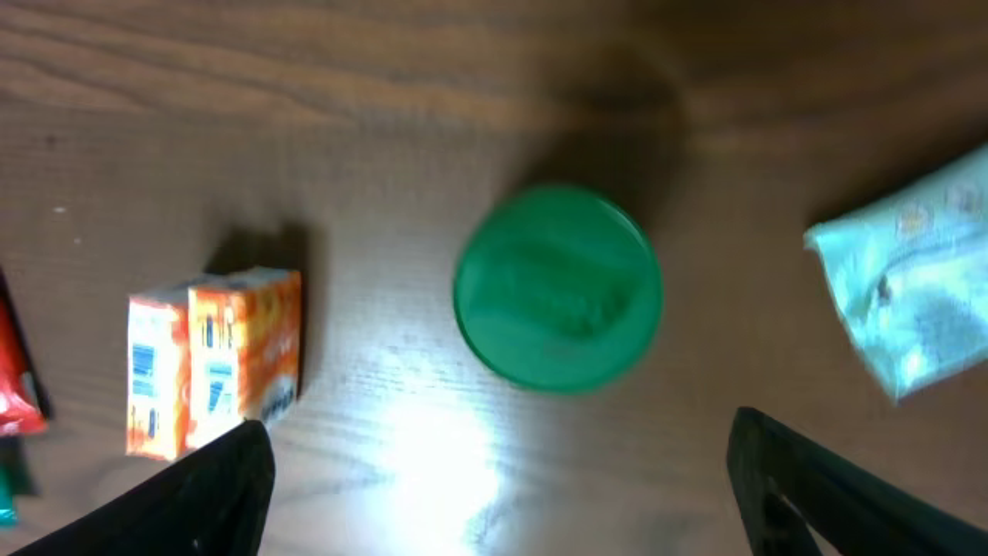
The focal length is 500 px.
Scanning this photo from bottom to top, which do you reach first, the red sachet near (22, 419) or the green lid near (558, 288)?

The red sachet

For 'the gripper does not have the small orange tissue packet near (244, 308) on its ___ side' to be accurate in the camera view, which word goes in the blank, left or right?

Right

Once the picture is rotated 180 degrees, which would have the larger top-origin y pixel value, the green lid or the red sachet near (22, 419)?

The green lid

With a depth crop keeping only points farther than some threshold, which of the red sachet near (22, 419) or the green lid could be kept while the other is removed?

The red sachet

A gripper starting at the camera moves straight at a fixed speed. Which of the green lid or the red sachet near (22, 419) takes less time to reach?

The green lid

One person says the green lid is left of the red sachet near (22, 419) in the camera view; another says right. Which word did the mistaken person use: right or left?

Left

